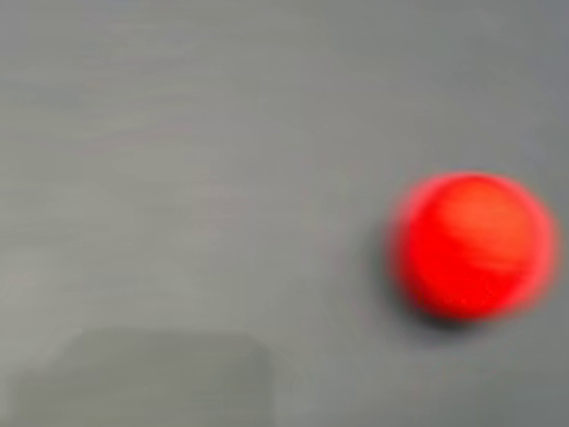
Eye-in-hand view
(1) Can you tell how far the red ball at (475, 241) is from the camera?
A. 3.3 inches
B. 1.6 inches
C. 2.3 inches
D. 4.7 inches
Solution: D
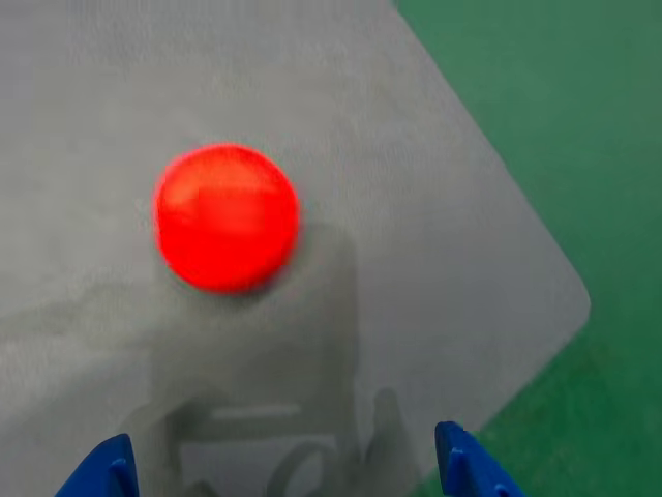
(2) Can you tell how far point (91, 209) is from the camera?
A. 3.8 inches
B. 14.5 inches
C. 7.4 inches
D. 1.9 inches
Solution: A
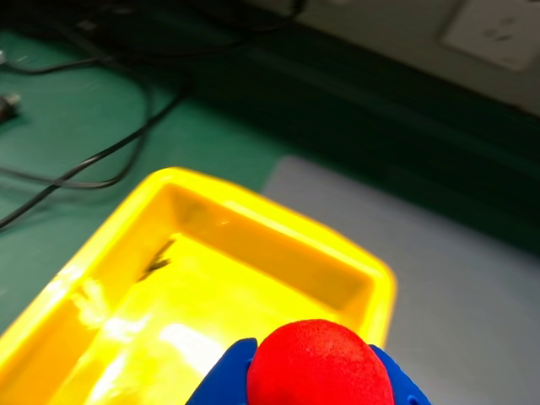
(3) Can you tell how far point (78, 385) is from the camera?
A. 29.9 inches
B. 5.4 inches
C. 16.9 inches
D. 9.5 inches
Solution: B
